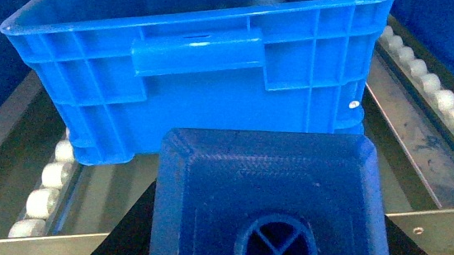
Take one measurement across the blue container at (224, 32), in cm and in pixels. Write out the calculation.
True size ≈ 29.6 cm
Endpoints: (23, 58), (388, 11)
Size in pixels = √((388 - 23)² + (58 - 11)²) = 368 px
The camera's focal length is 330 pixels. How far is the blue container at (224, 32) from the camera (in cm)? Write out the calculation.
Depth = focal length × true size / size in pixels = 330 × 29.6 / 368 = 26.5 cm
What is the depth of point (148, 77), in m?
0.287
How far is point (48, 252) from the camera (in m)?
0.289
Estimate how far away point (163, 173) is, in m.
0.067
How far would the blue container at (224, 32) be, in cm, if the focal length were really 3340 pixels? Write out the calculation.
Depth = focal length × true size / size in pixels = 3340 × 29.6 / 368 = 268.7 cm
